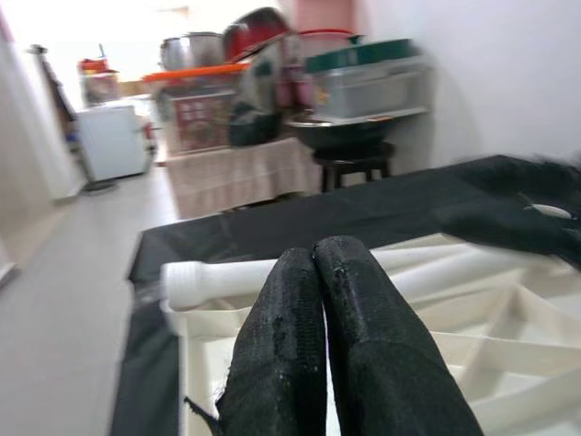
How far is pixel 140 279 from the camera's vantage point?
0.57m

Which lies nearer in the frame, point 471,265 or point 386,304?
point 386,304

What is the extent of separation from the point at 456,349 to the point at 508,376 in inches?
1.73

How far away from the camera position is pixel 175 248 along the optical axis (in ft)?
2.14

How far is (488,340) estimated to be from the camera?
318mm

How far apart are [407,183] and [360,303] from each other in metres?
0.80

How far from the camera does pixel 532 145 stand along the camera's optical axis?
33.50 inches

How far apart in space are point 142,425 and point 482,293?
0.35m

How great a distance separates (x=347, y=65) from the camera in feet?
3.39

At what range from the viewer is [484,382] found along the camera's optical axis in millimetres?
302

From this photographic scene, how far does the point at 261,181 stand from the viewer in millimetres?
1422

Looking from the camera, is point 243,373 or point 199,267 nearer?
point 243,373

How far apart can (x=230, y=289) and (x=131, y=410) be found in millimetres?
143

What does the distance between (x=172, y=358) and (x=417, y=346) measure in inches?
14.85

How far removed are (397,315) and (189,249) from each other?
0.61m

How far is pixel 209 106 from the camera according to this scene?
4.311 ft

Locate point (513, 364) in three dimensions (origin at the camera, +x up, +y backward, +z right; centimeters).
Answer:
(-12.3, -31.3, 18.7)

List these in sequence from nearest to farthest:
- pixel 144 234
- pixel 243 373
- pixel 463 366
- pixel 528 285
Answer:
pixel 243 373
pixel 463 366
pixel 528 285
pixel 144 234

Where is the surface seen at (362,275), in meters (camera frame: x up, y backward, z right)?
(-0.011, -0.075, 0.014)

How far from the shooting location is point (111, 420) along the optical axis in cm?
33.4

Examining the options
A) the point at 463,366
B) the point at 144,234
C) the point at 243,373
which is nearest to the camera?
the point at 243,373

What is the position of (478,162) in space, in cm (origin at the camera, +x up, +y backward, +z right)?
(13.1, -88.0, 44.2)
